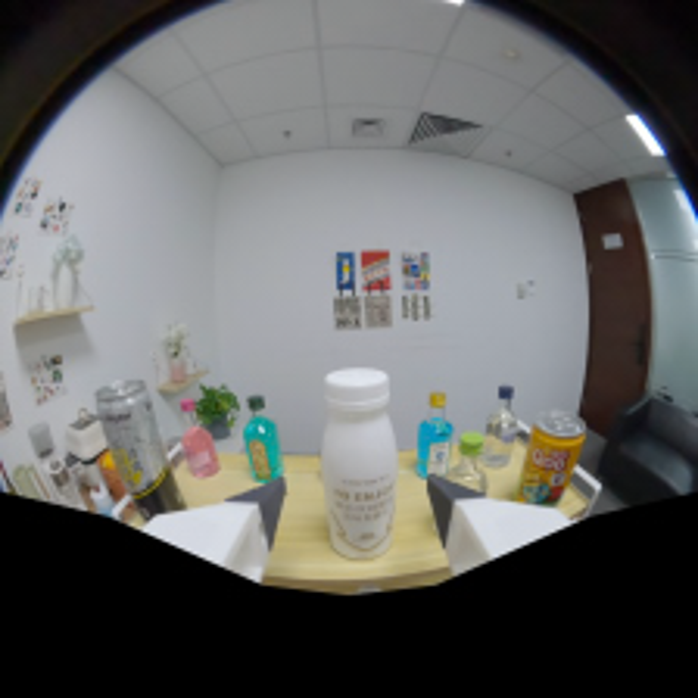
Q: Checking: how far is the blue bottle seen at [437, 434] from my camera right now? Answer in a sentence.
A: The depth at the blue bottle seen at [437, 434] is 26 cm.
Q: Is the small green plant seen at [216, 409] nearer than 300 cm to the camera or not? (yes/no)
A: Yes.
Q: Looking at this photo, what's the depth of the teal bottle seen at [263, 440]? Answer in a sentence.
A: The depth at the teal bottle seen at [263, 440] is 27 cm.
Q: How far into the scene is the small pale bottle seen at [468, 462], counting from the camera? Answer in a sentence.
A: The camera sees the small pale bottle seen at [468, 462] at a depth of 17 cm.
